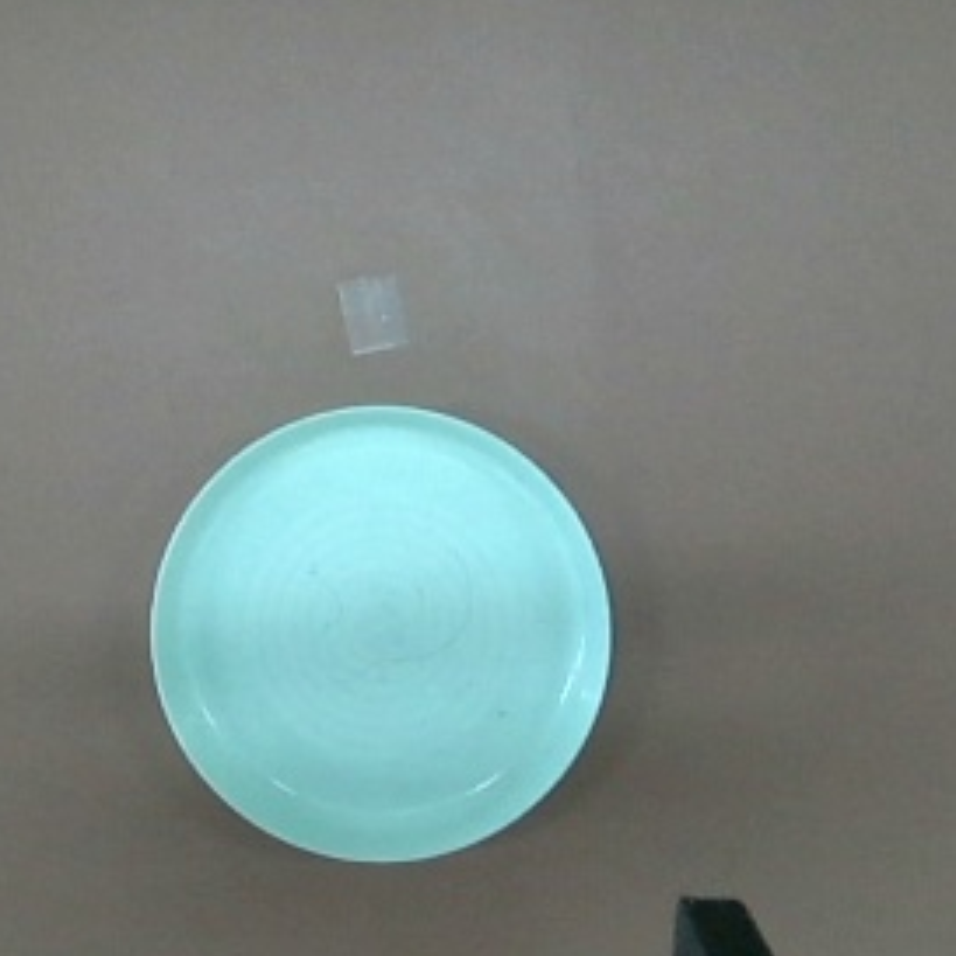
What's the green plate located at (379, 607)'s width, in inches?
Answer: 7 inches
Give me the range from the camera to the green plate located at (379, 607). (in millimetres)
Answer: 557 millimetres
